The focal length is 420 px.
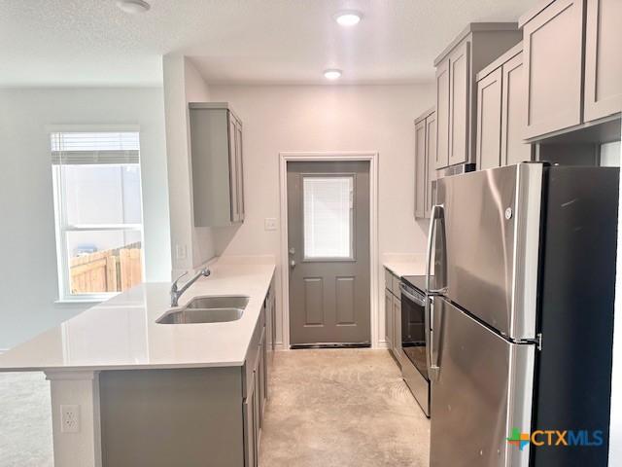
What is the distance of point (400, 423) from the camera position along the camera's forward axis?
9.37ft

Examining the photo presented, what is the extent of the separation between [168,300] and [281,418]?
1.14m

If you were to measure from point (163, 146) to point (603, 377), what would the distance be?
393 cm

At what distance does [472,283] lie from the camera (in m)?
1.65

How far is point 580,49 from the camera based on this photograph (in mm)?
1466

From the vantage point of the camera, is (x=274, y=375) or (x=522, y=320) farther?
(x=274, y=375)

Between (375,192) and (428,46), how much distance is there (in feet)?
5.01

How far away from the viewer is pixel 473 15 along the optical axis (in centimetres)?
256

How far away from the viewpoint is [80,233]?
14.0 feet

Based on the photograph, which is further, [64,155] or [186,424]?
[64,155]

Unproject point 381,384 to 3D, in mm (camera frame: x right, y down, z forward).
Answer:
(588, 1261, 3482)

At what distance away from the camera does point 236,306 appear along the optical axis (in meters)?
2.85

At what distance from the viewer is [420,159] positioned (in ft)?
13.3

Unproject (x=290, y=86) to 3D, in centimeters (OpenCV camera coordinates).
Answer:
(-21, -148, 420)

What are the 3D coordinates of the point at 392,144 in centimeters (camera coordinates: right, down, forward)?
(83, -91, 425)

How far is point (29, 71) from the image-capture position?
3557 mm

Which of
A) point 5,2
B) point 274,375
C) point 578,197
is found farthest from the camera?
point 274,375

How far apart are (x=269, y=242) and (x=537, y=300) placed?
319cm

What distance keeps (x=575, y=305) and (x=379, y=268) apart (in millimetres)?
3030

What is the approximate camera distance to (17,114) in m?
4.09

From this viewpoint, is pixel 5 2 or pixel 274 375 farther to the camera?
pixel 274 375

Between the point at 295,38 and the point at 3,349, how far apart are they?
162 inches

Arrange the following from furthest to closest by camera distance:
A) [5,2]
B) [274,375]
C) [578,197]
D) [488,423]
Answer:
[274,375] > [5,2] > [488,423] > [578,197]
